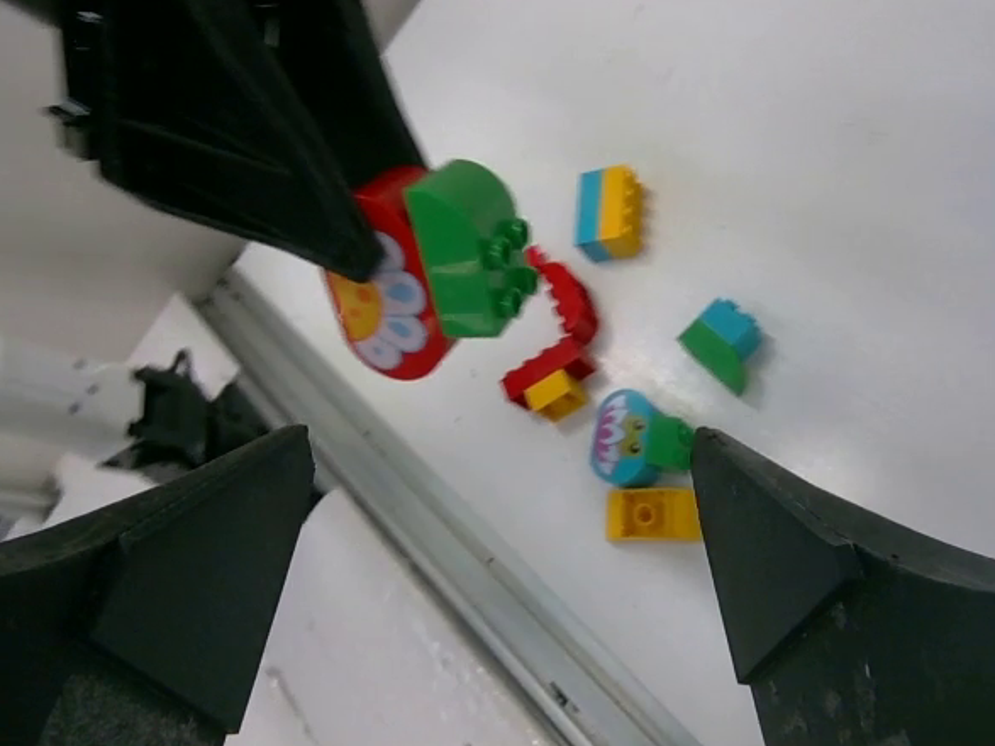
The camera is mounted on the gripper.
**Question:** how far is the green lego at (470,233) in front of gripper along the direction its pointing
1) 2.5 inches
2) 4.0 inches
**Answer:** 1

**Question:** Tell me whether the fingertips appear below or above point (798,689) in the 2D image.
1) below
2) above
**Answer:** 2

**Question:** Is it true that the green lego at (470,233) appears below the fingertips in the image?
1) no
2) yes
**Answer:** 1

